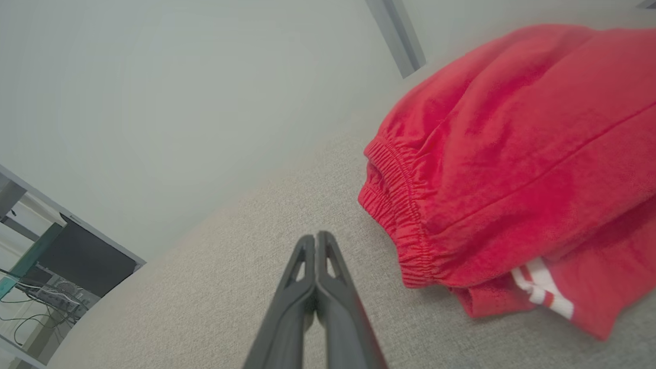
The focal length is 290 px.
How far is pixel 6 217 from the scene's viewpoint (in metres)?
1.296

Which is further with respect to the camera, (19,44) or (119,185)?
(119,185)

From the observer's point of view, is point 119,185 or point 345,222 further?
point 119,185

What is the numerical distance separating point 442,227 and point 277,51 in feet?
2.088

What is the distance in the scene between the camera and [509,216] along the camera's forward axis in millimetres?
142

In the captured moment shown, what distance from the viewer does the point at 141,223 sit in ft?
2.693

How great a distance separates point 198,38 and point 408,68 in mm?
470

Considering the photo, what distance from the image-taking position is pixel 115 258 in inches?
58.69

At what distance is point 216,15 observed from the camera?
62.0 centimetres

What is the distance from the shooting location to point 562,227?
135 millimetres

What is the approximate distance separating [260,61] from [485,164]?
630 mm

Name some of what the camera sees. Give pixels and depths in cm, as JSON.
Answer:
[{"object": "garment", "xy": [526, 158], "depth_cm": 15.1}]

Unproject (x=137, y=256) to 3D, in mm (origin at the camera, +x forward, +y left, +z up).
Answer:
(881, 612, -229)

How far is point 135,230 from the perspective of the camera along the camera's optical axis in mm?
828

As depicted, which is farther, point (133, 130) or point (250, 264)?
point (133, 130)

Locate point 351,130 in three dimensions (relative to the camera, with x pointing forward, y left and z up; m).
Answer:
(0.408, -0.032, 0.072)

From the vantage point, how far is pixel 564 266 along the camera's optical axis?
0.445ft

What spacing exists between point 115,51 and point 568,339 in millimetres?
812
